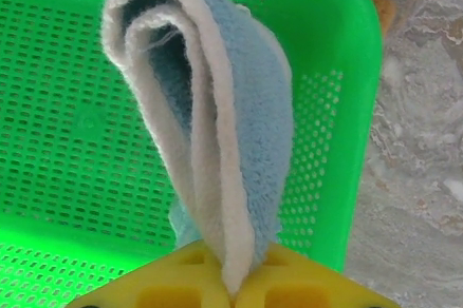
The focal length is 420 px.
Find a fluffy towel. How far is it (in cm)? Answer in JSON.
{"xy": [207, 74], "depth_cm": 7.2}
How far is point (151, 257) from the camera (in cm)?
32.3
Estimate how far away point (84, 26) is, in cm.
33.1
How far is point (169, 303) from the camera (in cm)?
7.2
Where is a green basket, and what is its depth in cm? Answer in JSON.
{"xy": [26, 188], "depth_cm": 33.0}
